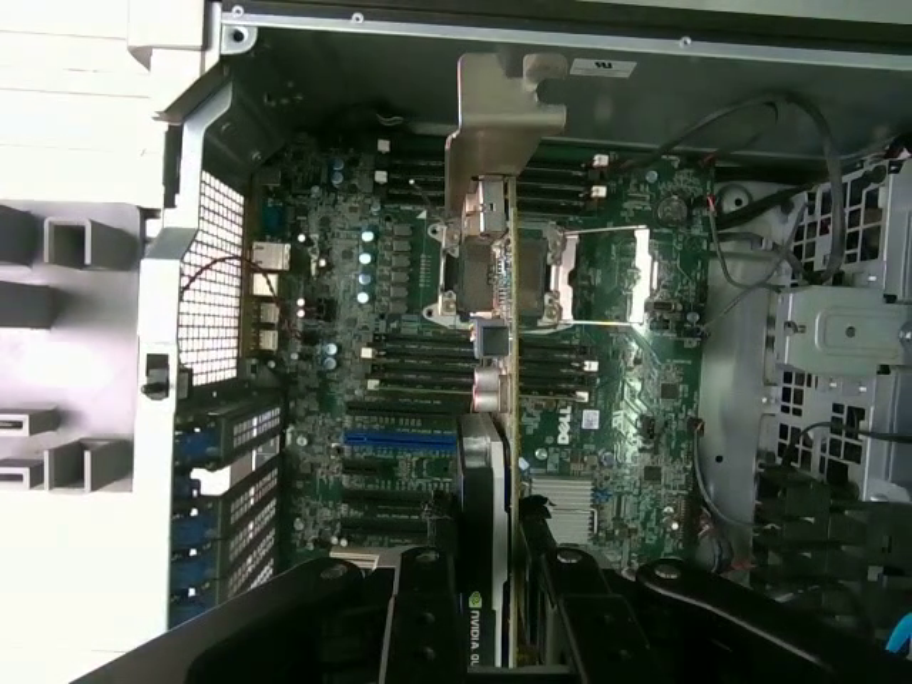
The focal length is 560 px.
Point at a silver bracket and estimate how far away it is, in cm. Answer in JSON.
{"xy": [834, 331], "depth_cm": 31.0}
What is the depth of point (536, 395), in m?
0.386
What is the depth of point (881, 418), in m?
0.316
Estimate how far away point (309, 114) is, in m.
0.353
